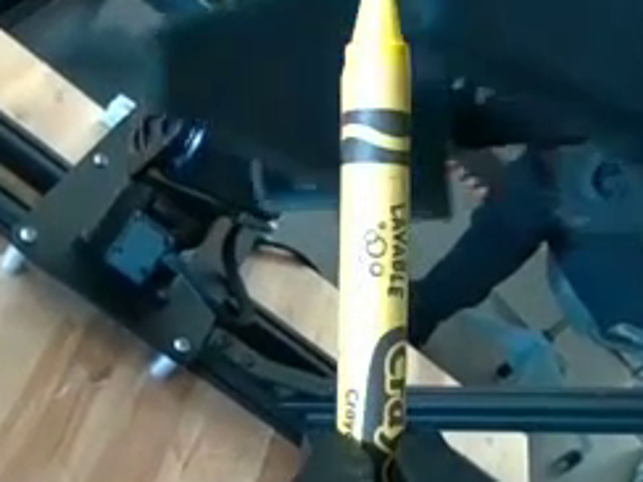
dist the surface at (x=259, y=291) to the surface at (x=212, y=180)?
18 cm
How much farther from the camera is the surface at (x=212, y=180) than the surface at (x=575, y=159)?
28 cm
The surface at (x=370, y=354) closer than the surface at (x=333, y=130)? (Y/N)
Y
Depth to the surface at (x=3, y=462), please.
40 cm
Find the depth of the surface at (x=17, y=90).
60 cm
